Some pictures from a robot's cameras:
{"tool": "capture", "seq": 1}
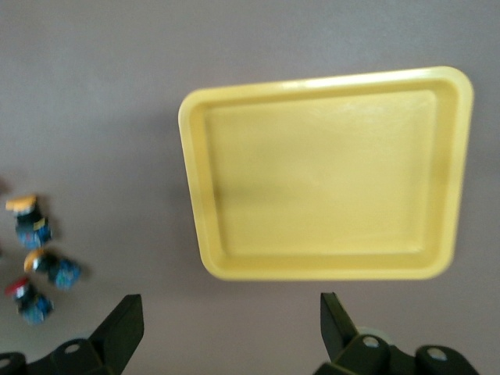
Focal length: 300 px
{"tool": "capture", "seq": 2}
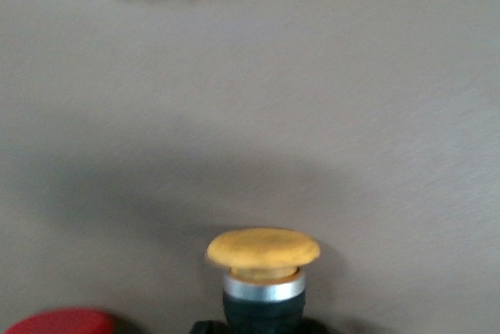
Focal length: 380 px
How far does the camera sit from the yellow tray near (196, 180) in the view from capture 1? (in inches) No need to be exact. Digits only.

16

